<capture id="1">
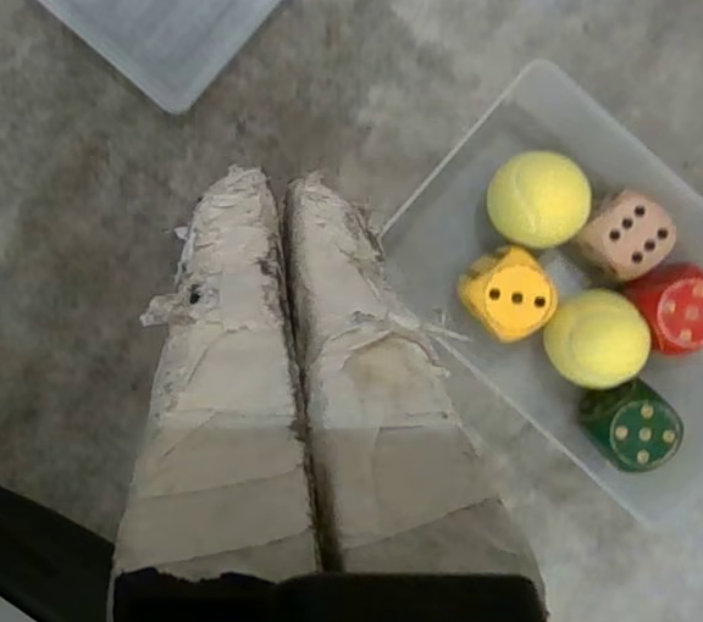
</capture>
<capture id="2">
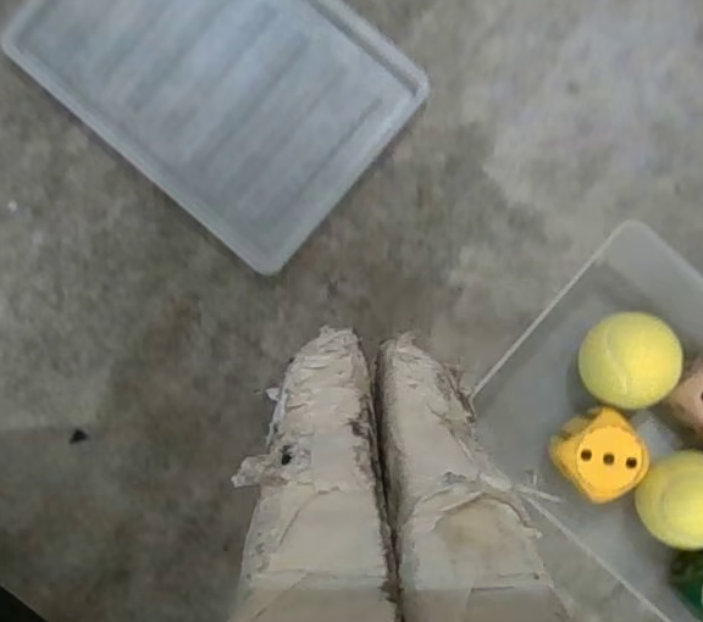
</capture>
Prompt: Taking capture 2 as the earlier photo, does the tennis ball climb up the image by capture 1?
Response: Yes

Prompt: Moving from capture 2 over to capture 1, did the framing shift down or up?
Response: Down

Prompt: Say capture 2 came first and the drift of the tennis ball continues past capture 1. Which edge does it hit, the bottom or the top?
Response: The top

